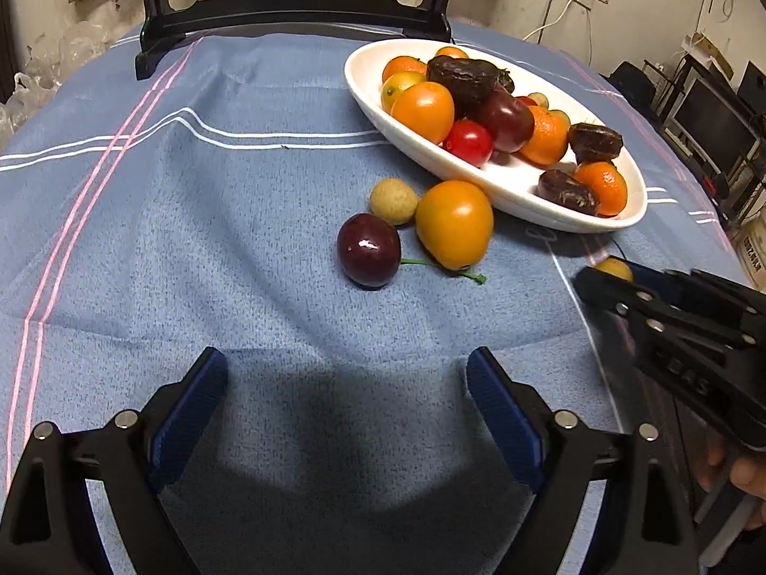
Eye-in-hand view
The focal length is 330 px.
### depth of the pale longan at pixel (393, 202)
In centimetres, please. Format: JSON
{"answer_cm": 15.0}

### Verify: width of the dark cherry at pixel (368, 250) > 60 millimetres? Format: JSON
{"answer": false}

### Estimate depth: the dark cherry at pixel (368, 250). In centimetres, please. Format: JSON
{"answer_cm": 12.8}

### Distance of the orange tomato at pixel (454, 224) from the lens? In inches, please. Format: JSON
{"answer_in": 5.2}

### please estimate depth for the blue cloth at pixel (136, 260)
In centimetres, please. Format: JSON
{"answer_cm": 12.7}

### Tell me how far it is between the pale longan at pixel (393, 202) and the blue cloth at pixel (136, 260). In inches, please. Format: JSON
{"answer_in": 4.8}

